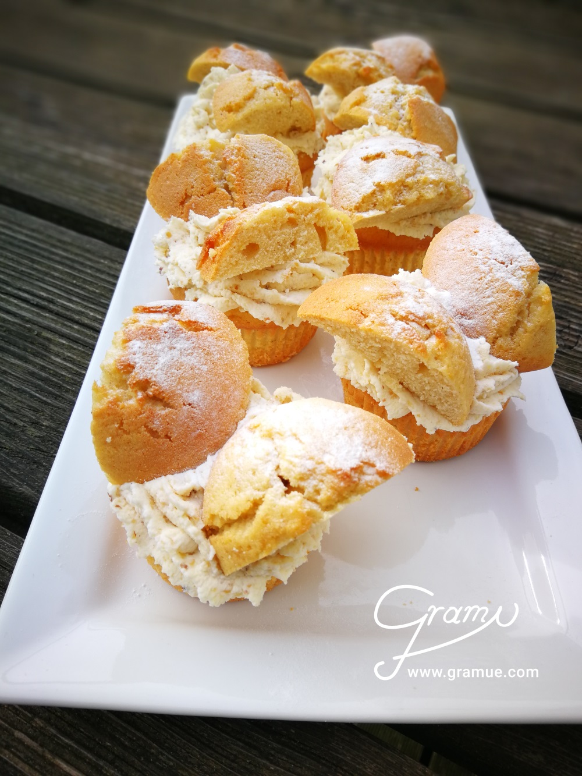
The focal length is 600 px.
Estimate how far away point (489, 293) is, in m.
0.218
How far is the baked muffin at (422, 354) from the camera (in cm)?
24.5
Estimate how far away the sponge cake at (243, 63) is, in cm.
38.3
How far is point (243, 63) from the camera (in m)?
0.364
